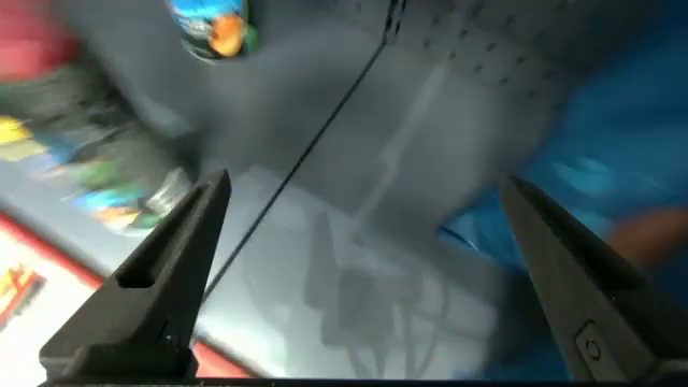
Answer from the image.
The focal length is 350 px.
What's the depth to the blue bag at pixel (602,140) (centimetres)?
16.6 cm.
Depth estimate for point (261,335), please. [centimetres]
22.4 cm.
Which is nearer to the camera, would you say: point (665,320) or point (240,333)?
Point (665,320).
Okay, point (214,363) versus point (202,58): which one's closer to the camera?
Point (214,363).
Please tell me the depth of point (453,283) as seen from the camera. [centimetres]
24.6 cm.
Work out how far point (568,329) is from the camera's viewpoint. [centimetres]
8.4 cm.
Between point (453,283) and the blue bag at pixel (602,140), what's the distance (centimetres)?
12.8 cm.
